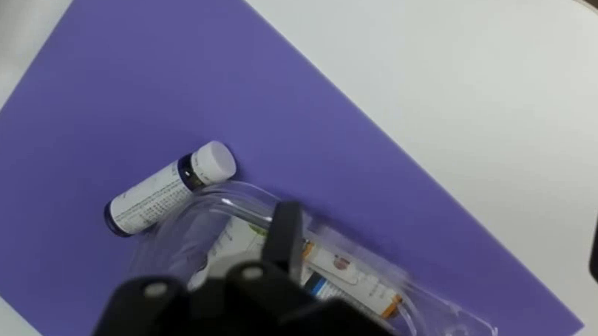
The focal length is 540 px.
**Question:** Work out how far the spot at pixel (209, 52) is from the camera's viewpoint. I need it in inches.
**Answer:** 11.8 inches

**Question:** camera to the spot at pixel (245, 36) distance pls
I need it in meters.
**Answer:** 0.292 meters

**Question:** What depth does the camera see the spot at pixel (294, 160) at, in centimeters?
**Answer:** 30.0 centimeters

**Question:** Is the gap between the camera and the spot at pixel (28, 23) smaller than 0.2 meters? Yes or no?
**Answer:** no

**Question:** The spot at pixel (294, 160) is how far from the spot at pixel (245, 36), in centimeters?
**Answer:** 7.2 centimeters

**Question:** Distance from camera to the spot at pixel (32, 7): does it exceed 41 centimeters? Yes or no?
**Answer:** no

